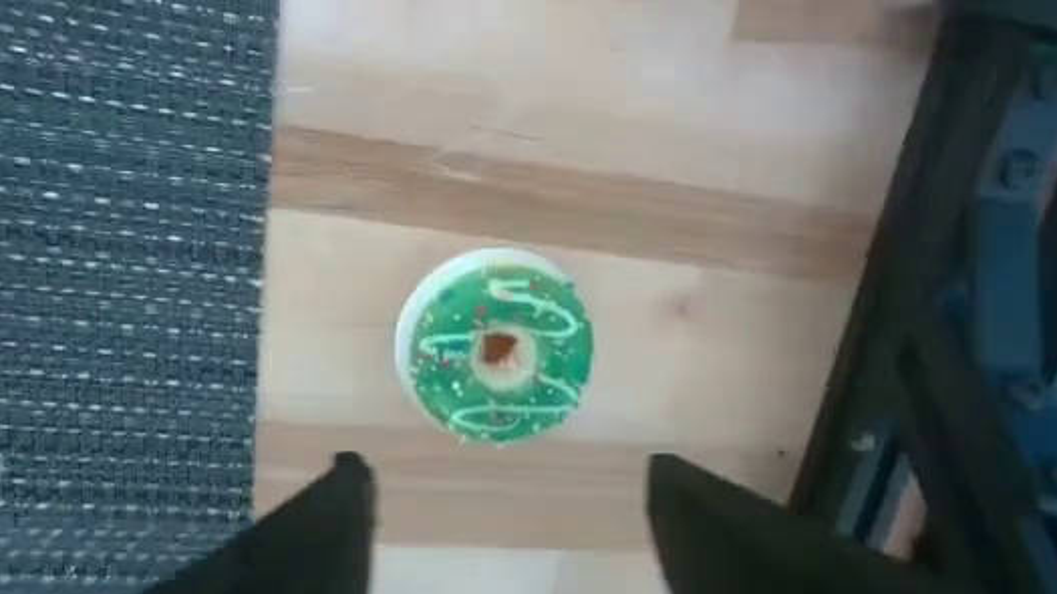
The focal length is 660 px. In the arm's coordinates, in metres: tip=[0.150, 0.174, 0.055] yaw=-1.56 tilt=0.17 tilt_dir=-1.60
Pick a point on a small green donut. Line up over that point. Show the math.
Small green donut: at (498, 371)
Spot straight below the gripper: (459, 367)
Offset right in the image ~ 0.009 m
Offset up in the image ~ -0.002 m
Image right, in the arm's axes = (cos(yaw), sin(yaw)) = (cos(-1.56), sin(-1.56)) = (0.011, -1.000)
Image up, in the arm's axes = (-sin(yaw), cos(yaw)) = (1.000, 0.011)
Move = offset right * image right + offset up * image up = 0.009 * (0.011, -1.000) + (-0.002) * (1.000, 0.011) = (-0.002, -0.009) m
Target = tip + move = (0.150, 0.174) + (-0.002, -0.009) = (0.148, 0.165) m
Length of the move = sqrt((-0.002)**2 + (-0.009)**2) = 0.009 m
Lined up before moving (within 0.02 m)? 0.009 < 0.02, so yes
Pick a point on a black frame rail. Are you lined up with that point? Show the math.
Black frame rail: at (961, 303)
Spot straight below the gripper: (459, 367)
Offset right in the image ~ 0.123 m
Offset up in the image ~ 0.014 m
Image right, in the arm's axes = (cos(yaw), sin(yaw)) = (cos(-1.56), sin(-1.56)) = (0.011, -1.000)
Image up, in the arm's axes = (-sin(yaw), cos(yaw)) = (1.000, 0.011)
Move = offset right * image right + offset up * image up = 0.123 * (0.011, -1.000) + 0.014 * (1.000, 0.011) = (0.015, -0.123) m
Target = tip + move = (0.150, 0.174) + (0.015, -0.123) = (0.165, 0.051) m
Length of the move = sqrt(0.015**2 + (-0.123)**2) = 0.124 m
Lined up (within 0.02 m)? 0.124 >= 0.02, so no
